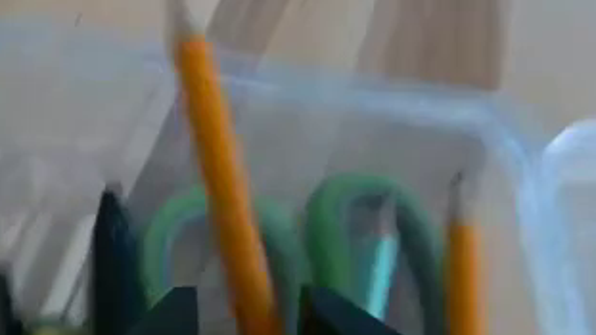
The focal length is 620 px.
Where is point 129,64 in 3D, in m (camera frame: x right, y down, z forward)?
(-0.046, -0.028, 0.167)

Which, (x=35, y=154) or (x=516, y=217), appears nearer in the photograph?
(x=35, y=154)

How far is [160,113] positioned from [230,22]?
0.041 m

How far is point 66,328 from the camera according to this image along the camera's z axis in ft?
0.398

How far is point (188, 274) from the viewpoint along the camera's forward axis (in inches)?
5.39

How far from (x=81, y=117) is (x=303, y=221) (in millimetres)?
62

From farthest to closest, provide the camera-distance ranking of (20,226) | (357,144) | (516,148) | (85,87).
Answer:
(516,148) → (357,144) → (85,87) → (20,226)

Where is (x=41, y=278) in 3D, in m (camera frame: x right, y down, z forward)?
(-0.057, 0.025, 0.130)

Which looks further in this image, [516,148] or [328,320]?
[516,148]

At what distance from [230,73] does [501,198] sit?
0.086m

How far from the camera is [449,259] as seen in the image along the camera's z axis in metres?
0.165

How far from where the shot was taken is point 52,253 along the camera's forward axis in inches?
5.28

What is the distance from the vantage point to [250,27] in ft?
0.622

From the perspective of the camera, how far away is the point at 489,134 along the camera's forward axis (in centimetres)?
20.4

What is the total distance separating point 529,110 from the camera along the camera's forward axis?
0.216 m

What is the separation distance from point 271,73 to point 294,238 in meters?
0.056

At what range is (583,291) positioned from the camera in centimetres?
18.8
